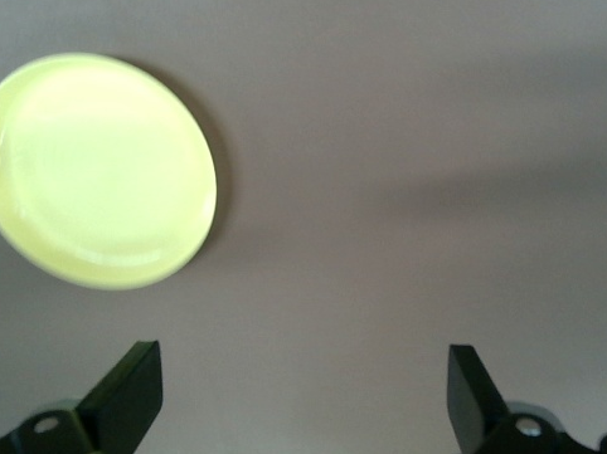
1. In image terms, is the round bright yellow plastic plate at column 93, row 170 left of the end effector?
yes
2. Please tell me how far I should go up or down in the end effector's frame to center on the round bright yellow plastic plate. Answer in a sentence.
In the wrist view, the vertical jog that puts the tool tip in line with the round bright yellow plastic plate is 4.1 centimetres up.
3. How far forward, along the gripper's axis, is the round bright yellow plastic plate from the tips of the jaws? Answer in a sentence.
Ignoring sideways offset, the round bright yellow plastic plate is ahead of the fingertips along the tool axis by 22.3 centimetres.
